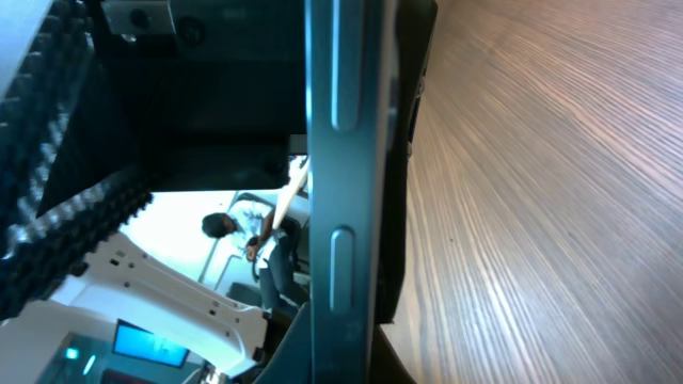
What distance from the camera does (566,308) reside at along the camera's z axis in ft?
0.81

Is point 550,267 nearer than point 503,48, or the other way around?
point 550,267

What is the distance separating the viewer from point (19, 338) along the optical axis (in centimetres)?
322.8

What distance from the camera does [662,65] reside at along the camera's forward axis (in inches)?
9.89

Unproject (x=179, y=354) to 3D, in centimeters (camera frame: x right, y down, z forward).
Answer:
(-95.7, 99.0, 207.5)

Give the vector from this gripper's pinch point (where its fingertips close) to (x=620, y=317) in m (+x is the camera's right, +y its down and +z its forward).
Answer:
(0.176, 0.044, 0.119)

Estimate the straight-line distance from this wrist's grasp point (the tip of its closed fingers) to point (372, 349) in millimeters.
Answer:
30

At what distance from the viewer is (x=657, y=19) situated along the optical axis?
26.8 cm

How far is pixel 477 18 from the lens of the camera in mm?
544

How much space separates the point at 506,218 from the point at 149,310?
360 mm

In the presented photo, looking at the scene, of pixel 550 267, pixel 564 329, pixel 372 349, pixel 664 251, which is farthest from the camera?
pixel 550 267

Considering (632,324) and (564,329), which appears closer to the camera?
(632,324)

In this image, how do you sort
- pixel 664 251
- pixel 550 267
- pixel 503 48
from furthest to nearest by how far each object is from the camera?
pixel 503 48 > pixel 550 267 > pixel 664 251

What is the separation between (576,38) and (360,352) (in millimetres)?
400

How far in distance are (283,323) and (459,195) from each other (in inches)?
10.42

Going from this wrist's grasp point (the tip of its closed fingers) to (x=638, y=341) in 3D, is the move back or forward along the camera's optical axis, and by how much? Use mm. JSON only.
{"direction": "forward", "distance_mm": 106}

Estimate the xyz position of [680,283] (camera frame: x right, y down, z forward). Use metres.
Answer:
(0.193, 0.052, 0.194)

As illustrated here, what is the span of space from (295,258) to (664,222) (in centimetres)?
246.8

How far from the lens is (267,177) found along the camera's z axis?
0.11m

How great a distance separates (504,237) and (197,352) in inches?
13.30

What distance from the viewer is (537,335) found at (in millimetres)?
258

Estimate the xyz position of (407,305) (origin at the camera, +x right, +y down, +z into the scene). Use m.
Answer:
(0.085, 0.142, 0.427)

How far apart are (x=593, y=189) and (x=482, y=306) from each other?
0.14 m

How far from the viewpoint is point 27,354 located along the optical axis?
3.23 m

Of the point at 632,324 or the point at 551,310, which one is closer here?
the point at 632,324

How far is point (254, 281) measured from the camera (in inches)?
115.51

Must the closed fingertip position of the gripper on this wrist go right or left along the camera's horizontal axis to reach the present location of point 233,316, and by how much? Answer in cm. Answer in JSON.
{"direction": "left", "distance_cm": 11.6}
